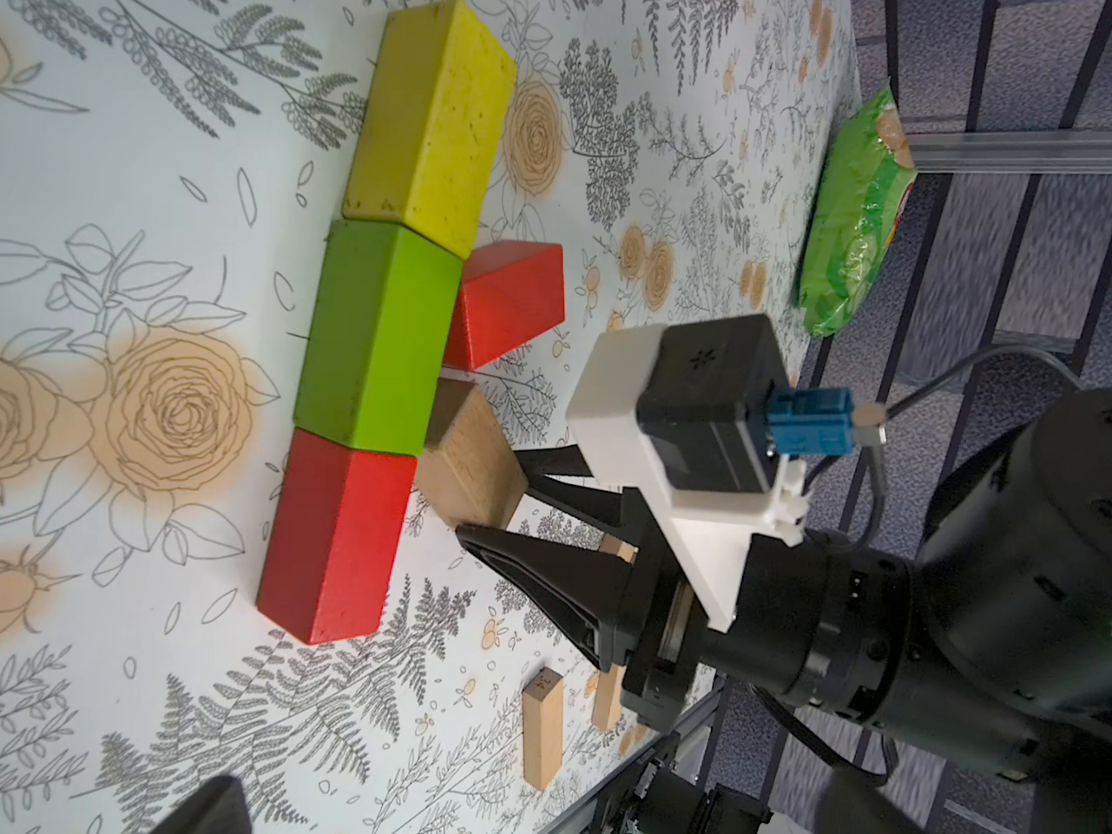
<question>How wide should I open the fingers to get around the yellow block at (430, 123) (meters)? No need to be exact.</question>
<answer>0.04 meters.</answer>
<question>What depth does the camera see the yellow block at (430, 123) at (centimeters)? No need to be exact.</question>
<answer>16 centimeters.</answer>
